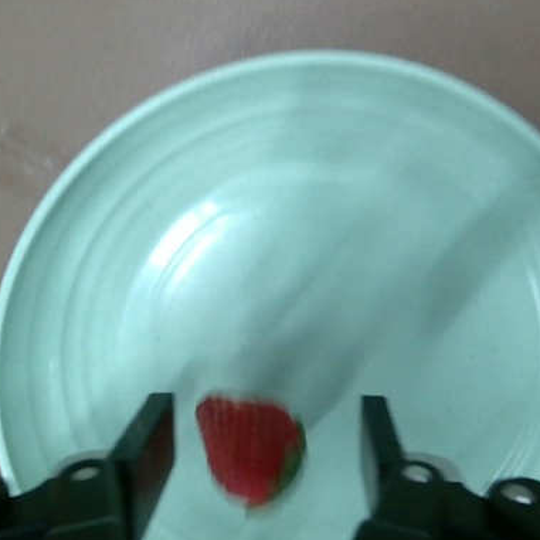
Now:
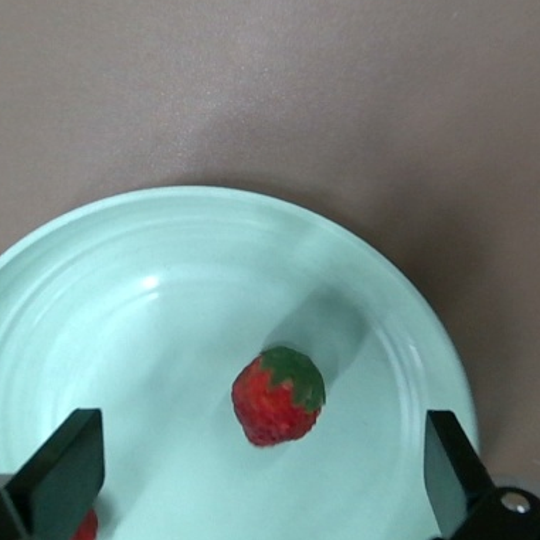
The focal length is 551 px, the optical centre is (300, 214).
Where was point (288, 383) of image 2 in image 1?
moved
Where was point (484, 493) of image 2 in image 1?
on the gripper
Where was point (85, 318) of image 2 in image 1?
[184, 226]
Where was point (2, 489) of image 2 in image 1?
on the gripper
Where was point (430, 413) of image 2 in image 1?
on the gripper
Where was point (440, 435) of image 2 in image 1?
on the gripper
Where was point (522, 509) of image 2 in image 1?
on the gripper
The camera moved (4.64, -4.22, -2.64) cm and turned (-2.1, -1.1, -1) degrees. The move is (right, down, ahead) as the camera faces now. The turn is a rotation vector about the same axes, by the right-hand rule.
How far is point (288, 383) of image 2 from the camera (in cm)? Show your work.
Match in image 1: it moved, so can't triangulate
Depth ≈ 18.7 cm
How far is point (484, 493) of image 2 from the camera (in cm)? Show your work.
Match in image 1: it moves with the camera, so can't triangulate
Depth ≈ 11.3 cm
